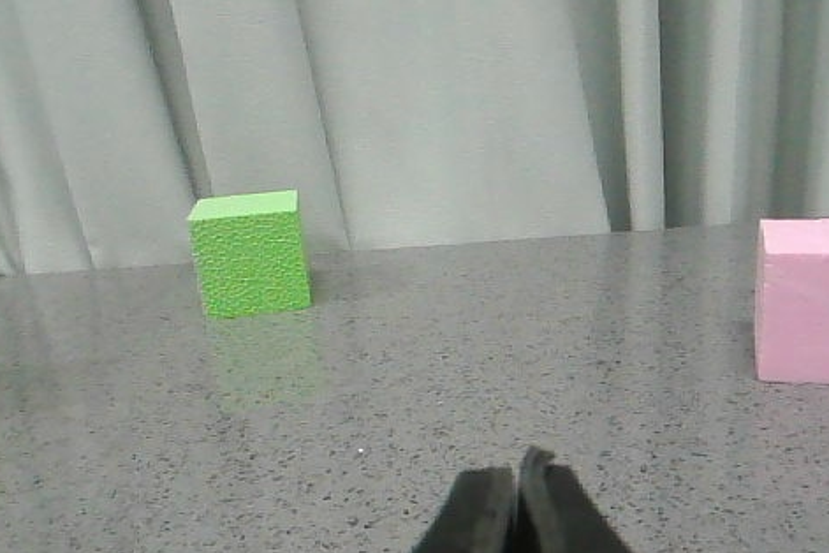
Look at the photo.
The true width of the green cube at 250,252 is six centimetres.
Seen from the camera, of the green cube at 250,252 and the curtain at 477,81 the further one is the curtain.
